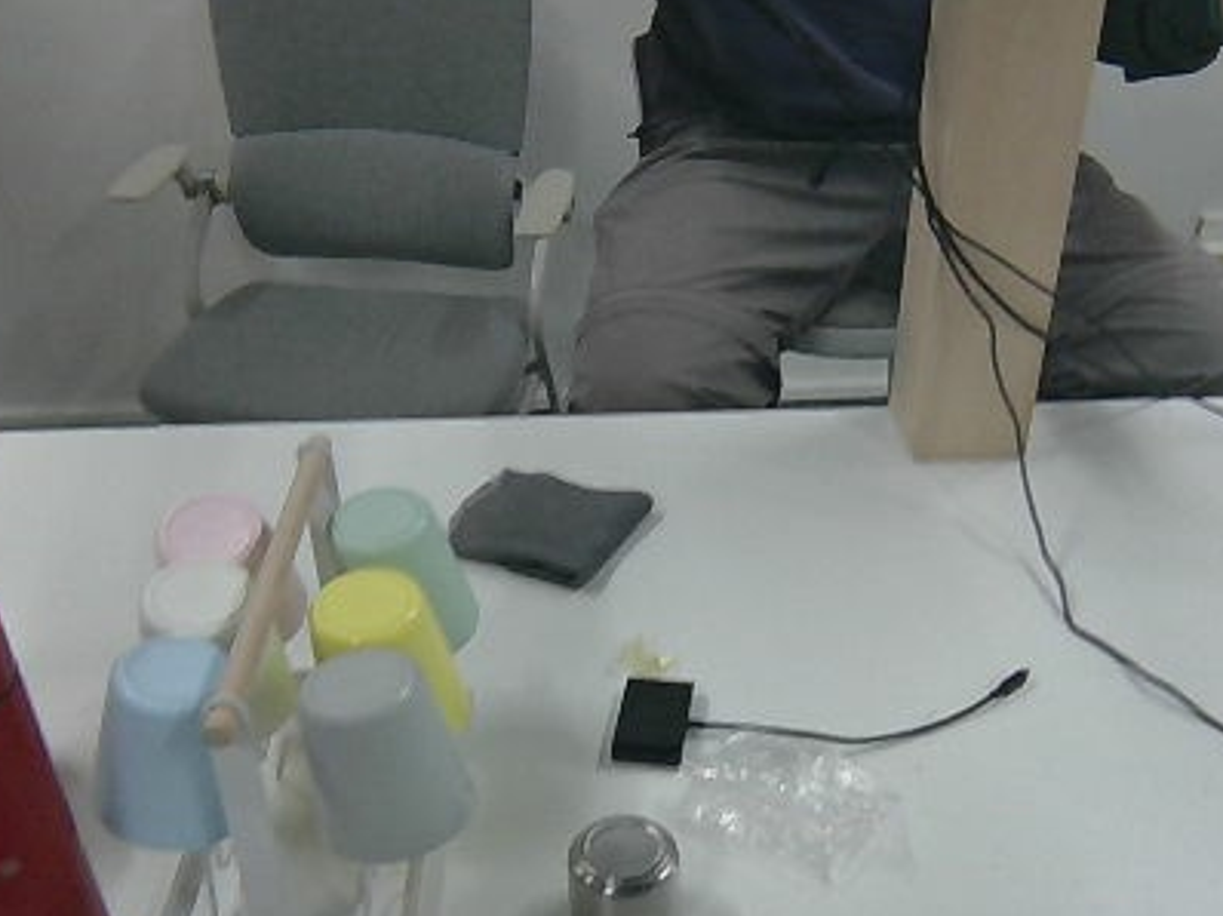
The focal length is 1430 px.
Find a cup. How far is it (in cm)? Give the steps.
Pixel: (367, 610)
Endpoints: (317, 594), (454, 664)
Size in the image = √((454 − 317)² + (664 − 594)²) = 154 px
Physical size ≈ 8.7 cm
Depth = focal length × physical size / size in the image = 1430 × 8.7 / 154 = 80.8 cm
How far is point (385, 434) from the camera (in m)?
1.166
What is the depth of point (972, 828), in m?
0.824
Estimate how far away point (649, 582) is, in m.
1.009
